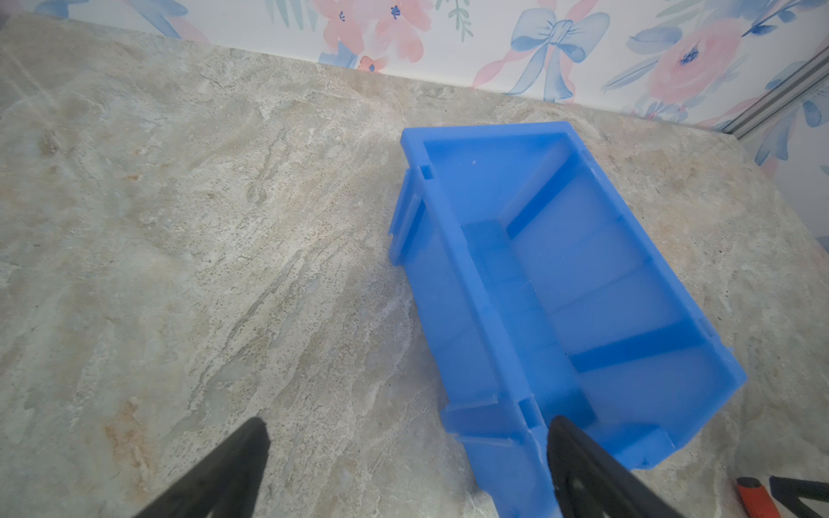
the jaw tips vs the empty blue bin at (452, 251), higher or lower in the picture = lower
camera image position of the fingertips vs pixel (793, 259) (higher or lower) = lower
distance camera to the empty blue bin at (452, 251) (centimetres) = 16.0
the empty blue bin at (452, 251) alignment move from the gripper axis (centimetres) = right: 2.6, then up: 2.2
